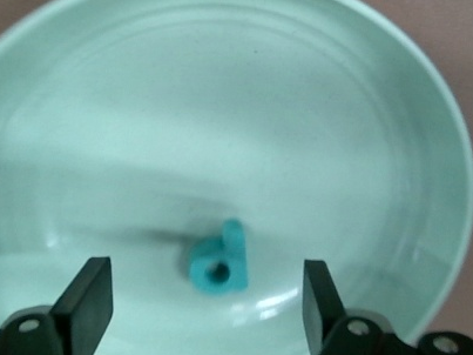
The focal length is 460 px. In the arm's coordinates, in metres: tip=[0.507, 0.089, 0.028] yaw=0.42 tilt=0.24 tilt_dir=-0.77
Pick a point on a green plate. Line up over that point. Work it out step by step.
Green plate: pixel (51, 91)
Going straight down, the gripper lands at: (207, 238)
Gap right in the picture ≈ -0.052 m
Gap up in the picture ≈ 0.068 m
Picture right, in the arm's axes = (cos(yaw), sin(yaw)) = (cos(0.42), sin(0.42)) = (0.913, 0.408)
Picture up, in the arm's axes = (-sin(yaw), cos(yaw)) = (-0.408, 0.913)
Move = gap right · picture right + gap up · picture up = -0.052 · (0.913, 0.408) + 0.068 · (-0.408, 0.913) = (-0.075, 0.041) m
Goal = tip + move = (0.507, 0.089) + (-0.075, 0.041) = (0.432, 0.130) m
Distance to move = √((-0.075)² + 0.041²) = 0.085 m
Lined up before the move (within 0.02 m)? 0.085 ≥ 0.02, so no
